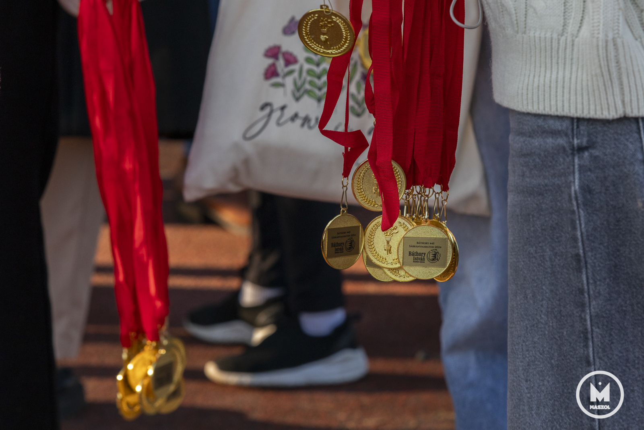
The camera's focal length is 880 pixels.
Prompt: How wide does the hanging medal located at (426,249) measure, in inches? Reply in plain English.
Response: It's about 1.9 in across.

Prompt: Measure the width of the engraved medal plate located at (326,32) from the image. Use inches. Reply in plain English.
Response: Around 2.0 in across.

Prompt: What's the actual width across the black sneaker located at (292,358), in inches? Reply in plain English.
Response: Probably around 4.2 in.

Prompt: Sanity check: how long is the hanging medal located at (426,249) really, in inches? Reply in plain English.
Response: That's around 2.8 in.

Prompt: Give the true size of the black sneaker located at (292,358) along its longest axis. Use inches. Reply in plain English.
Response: Maybe 10.0 in.

